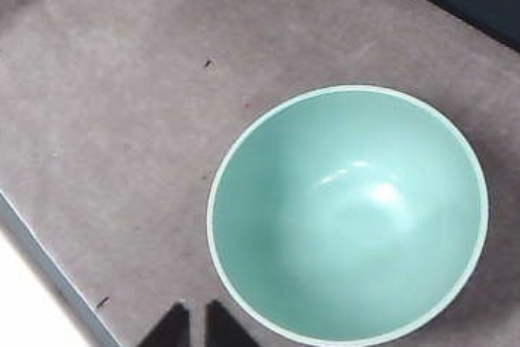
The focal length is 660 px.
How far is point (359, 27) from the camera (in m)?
0.380
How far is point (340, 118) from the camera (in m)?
0.321
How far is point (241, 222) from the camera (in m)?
0.323
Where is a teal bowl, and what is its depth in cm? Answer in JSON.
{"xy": [350, 203], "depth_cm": 34.0}
